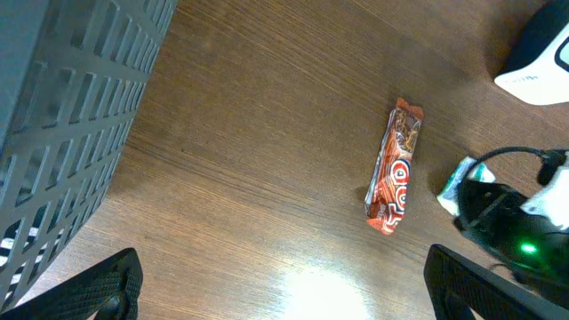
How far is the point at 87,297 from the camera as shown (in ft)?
0.231

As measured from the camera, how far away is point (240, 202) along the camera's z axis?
1.208 ft

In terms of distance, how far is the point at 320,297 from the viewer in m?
0.414

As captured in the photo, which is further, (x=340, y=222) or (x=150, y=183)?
(x=340, y=222)

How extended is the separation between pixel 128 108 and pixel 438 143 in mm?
386

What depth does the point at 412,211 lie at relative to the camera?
1.363ft

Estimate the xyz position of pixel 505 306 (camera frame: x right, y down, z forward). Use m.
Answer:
(0.049, 0.032, 0.063)

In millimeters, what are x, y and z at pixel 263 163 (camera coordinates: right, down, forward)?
(-28, 3, 364)

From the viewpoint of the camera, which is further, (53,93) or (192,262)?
(192,262)

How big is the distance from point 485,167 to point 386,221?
0.594 feet

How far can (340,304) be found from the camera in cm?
42.3

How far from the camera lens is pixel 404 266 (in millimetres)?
431

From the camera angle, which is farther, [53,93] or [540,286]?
[540,286]

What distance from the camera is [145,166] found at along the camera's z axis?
1.115 feet

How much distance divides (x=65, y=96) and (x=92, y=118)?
47mm

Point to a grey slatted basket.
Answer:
[72,106]

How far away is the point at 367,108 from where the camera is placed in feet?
1.232

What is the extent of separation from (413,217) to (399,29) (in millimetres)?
258
